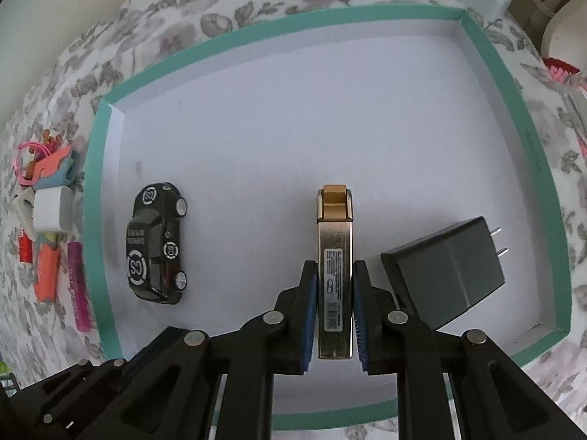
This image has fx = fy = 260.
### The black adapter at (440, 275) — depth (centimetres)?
roughly 10.1cm

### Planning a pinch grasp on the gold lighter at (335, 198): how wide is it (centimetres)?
roughly 1.4cm

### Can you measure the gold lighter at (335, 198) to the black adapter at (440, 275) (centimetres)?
roughly 5.8cm

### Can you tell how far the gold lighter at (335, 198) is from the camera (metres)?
roughly 0.118m

